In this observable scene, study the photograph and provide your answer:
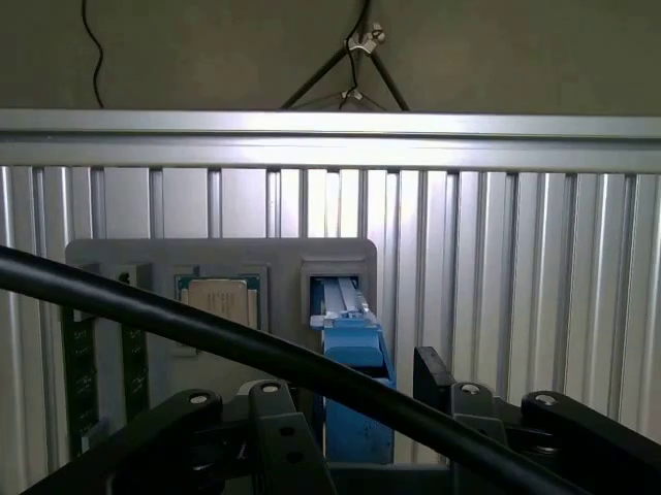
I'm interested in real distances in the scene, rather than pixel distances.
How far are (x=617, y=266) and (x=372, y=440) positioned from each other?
256 millimetres

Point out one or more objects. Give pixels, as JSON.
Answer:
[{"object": "black cable", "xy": [208, 332]}]

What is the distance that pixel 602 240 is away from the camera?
0.909ft

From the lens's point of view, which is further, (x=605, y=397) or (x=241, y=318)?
(x=605, y=397)

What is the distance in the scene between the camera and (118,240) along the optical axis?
26.6cm

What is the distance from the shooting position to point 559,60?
1118 mm

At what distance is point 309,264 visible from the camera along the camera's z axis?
24.9 cm

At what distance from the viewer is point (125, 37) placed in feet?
3.560

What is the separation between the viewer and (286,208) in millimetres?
273

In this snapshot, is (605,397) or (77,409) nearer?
(77,409)

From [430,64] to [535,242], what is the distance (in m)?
0.985

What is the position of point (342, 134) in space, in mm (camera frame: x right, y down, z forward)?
(8, -78, 271)

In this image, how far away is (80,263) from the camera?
0.263 metres

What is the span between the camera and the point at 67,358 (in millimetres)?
247

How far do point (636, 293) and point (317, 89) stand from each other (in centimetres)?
89.2

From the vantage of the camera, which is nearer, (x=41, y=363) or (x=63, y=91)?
(x=41, y=363)

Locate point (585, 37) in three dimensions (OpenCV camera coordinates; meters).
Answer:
(0.710, -0.598, 1.119)

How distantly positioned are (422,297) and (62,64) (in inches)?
49.35
